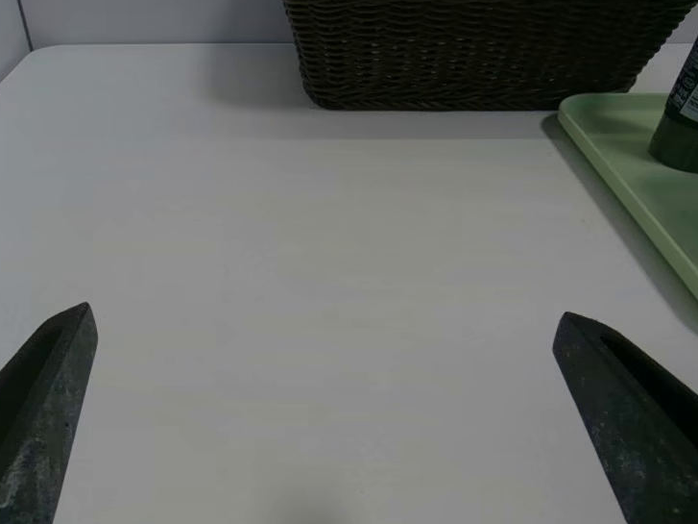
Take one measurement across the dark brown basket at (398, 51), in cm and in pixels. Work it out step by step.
Real size ≈ 23.8 cm
Edge pixels: (299, 52), (654, 52)
Size in the image = 654 − 299 = 355 px
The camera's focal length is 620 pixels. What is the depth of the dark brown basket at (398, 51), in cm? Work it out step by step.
Distance = focal length × real size ÷ size in the image = 620 × 23.8 ÷ 355 = 41.6 cm
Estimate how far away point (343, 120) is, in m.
0.44
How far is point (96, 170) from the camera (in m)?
0.39
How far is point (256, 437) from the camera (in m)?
0.23
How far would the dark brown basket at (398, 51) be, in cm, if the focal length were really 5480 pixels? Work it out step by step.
Distance = focal length × real size ÷ size in the image = 5480 × 23.8 ÷ 355 = 367.4 cm
